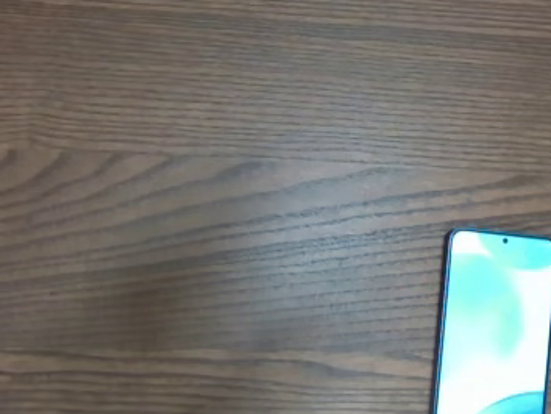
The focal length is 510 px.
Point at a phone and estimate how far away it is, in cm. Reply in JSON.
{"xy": [495, 325], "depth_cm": 33.0}
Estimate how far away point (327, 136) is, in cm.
32.8
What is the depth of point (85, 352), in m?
0.310
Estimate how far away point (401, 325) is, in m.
0.332
